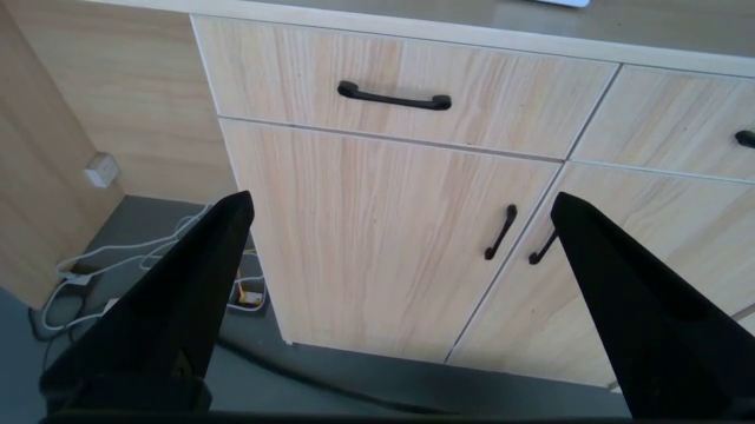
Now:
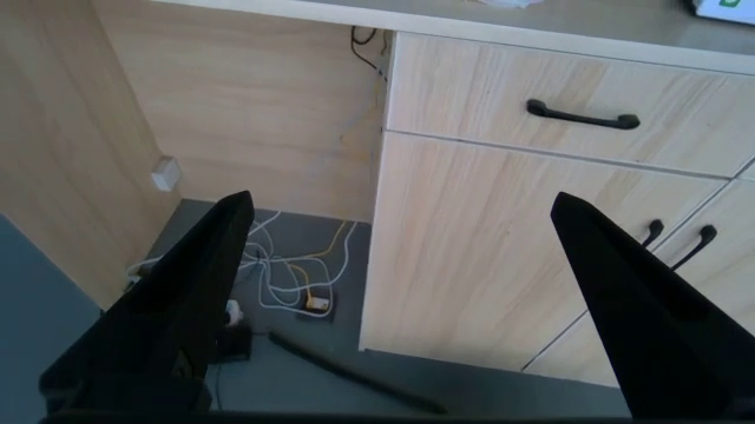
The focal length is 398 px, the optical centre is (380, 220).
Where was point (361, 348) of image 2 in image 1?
[288, 341]
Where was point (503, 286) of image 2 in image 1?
[394, 276]
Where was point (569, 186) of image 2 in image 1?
[414, 172]
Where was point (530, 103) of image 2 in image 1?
[341, 85]
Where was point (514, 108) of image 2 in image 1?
[331, 91]
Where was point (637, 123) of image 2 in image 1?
[449, 103]
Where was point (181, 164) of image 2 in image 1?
[118, 160]
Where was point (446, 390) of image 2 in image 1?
[371, 383]
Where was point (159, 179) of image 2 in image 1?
[94, 176]
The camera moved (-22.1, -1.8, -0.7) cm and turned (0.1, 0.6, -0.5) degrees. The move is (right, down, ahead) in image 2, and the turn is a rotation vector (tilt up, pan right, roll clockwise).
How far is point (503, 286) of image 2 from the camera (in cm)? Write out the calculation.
Match in image 1: (394, 276)
Lens distortion: small
With the camera's turn undone = (394, 276) rotated by (-0.1, -0.6, 0.5) degrees = (389, 277)
Shift in x = 389 - 503 = -114 px
Pixels from centre = 389 - 380 = 9 px
Depth = (focal length · move right - pixels from centre · move ahead) / shift = (398 · (-22.1) - 9 · (-0.7)) / (-114) = (-8795.8 - (-6.3)) / (-114) = -8789.5 / (-114) = 77.1 cm
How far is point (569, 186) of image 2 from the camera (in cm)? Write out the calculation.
Match in image 1: (414, 172)
Lens distortion: small
With the camera's turn undone = (414, 172) rotated by (-0.1, -0.6, 0.5) degrees = (410, 173)
Shift in x = 410 - 569 = -159 px
Pixels from centre = 410 - 380 = 30 px
Depth = (focal length · move right - pixels from centre · move ahead) / shift = (398 · (-22.1) - 30 · (-0.7)) / (-159) = (-8795.8 - (-21)) / (-159) = -8774.8 / (-159) = 55.2 cm
